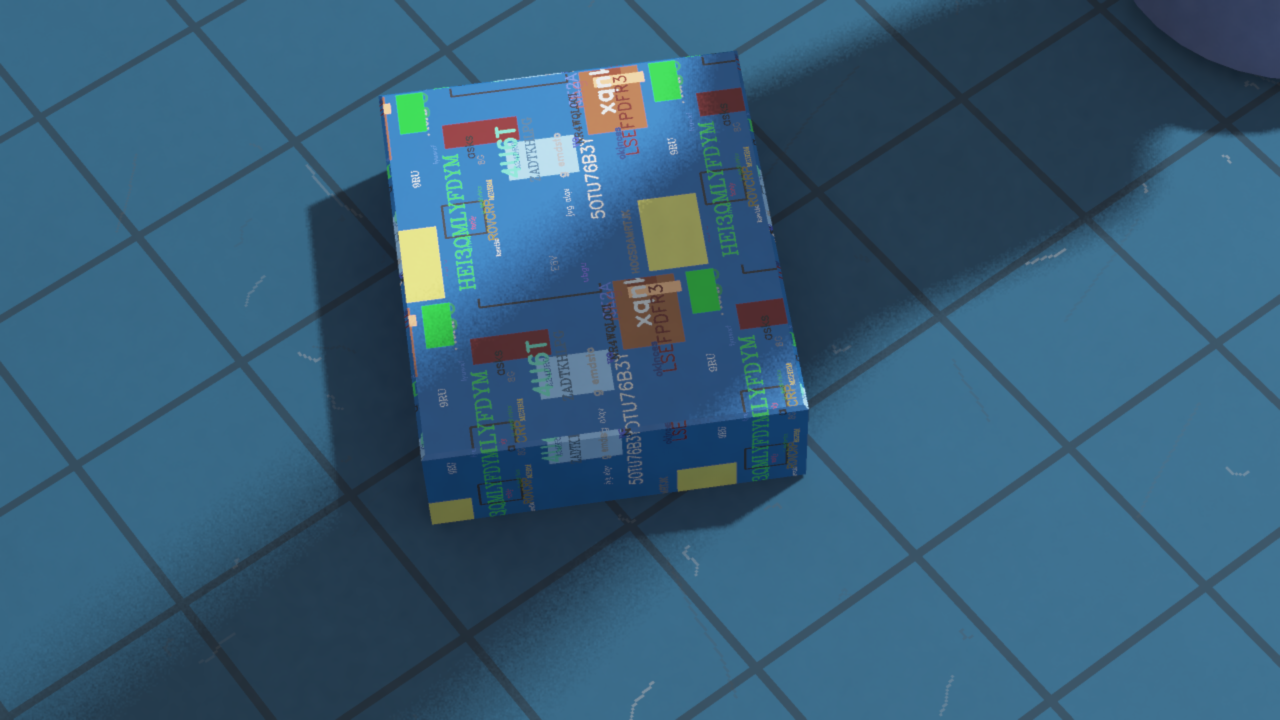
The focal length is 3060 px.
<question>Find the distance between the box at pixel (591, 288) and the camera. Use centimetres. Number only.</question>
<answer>60.3</answer>
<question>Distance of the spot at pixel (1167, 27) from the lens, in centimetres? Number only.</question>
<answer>65.9</answer>
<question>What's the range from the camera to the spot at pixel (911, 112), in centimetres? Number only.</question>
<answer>65.6</answer>
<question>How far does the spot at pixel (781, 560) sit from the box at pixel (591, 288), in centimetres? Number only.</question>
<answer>6.5</answer>
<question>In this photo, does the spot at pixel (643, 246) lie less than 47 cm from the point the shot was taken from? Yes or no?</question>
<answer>no</answer>
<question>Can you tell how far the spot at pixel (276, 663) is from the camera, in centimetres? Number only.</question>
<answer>59.0</answer>
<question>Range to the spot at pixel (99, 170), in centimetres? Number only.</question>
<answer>65.4</answer>
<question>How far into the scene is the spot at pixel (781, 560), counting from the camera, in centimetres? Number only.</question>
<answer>59.9</answer>
